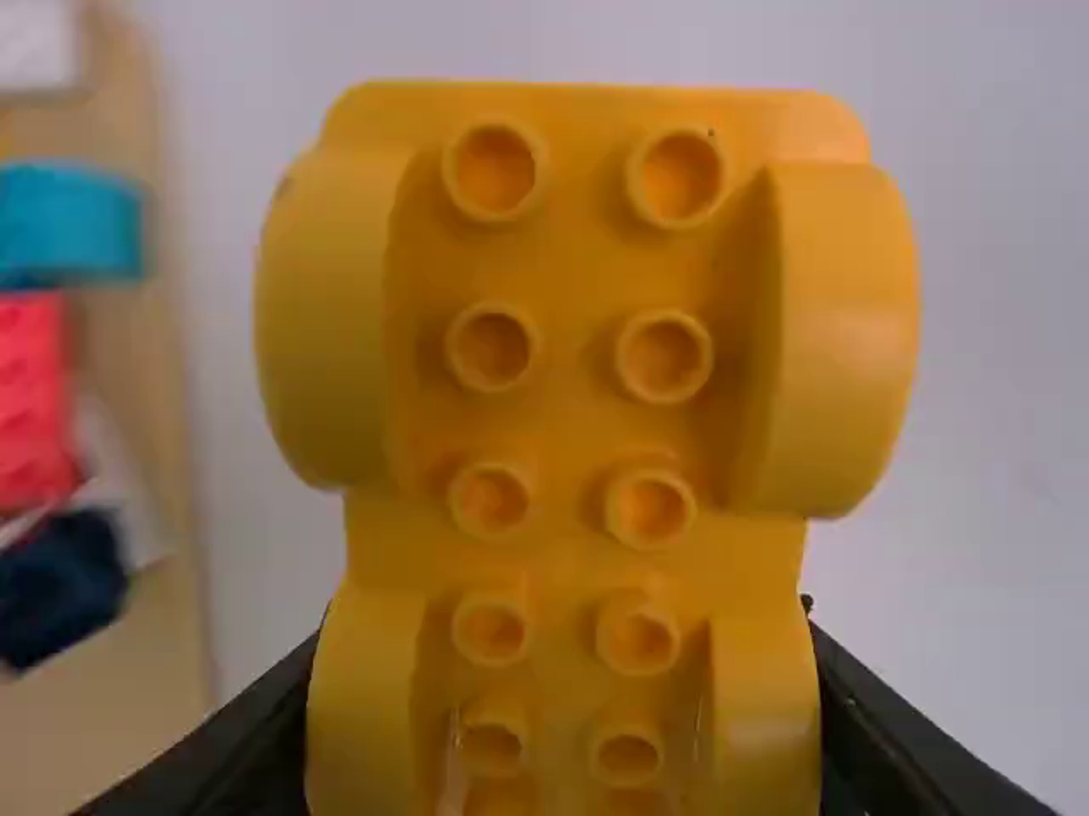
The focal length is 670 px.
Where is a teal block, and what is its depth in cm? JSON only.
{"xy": [68, 226], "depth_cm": 20.1}
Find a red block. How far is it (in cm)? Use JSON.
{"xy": [29, 400], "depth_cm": 19.9}
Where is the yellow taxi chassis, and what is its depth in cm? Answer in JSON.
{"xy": [579, 410], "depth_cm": 7.0}
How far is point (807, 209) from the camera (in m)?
0.062
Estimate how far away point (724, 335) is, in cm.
6.8
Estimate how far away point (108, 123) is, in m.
0.230
